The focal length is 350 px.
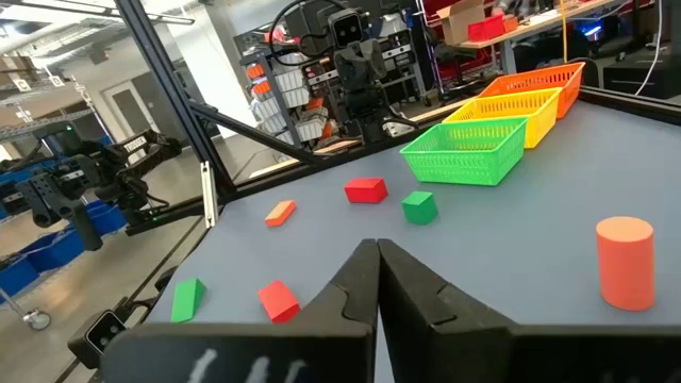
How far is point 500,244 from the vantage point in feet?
1.072

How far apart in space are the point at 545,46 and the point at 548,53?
6.2 cm

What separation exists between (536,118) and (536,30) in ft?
6.399

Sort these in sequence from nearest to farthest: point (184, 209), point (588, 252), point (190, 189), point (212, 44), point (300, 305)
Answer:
point (588, 252) → point (300, 305) → point (184, 209) → point (190, 189) → point (212, 44)

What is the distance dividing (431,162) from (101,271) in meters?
3.548

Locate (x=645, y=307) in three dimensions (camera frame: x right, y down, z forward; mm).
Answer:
(196, 73, 221)

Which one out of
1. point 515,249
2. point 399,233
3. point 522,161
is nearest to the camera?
point 515,249

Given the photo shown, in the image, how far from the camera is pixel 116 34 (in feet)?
13.176

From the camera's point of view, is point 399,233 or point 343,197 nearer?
point 399,233

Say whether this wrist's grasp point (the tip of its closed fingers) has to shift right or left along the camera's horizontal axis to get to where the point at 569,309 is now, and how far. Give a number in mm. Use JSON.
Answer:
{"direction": "right", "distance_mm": 149}

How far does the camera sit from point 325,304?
64mm

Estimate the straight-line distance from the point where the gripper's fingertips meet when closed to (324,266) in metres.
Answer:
0.299

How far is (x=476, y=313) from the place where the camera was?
6.1 cm

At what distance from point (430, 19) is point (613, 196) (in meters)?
3.473

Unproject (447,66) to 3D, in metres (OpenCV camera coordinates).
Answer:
(1.025, -1.256, 3.369)

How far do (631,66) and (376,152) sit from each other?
267.0 cm

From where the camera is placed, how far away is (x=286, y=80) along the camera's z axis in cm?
257.1

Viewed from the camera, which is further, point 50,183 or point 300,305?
point 50,183

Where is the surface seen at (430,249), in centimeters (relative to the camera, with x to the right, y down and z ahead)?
(9.1, 5.7, 35.8)

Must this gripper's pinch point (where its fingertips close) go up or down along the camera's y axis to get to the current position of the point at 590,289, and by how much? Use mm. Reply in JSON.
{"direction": "down", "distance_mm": 51}

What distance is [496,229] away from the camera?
1.145ft

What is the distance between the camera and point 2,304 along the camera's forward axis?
291.7 centimetres

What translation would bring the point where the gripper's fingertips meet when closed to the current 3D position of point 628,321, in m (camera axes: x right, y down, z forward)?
(0.172, 0.063, 0.109)

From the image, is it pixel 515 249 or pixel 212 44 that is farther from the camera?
pixel 212 44

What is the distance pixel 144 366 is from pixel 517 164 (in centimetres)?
49.0

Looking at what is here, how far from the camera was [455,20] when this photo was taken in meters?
2.457

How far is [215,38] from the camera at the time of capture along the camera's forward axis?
4360 mm
